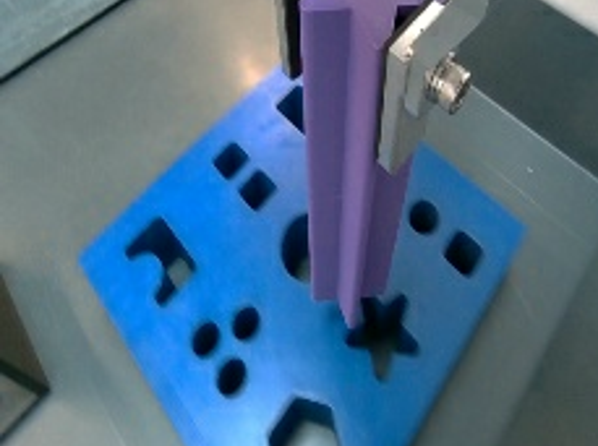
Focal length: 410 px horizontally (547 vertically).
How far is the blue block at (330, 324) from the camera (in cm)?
26.0
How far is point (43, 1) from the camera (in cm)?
46.2
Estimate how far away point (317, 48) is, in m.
0.123
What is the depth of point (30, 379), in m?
0.278
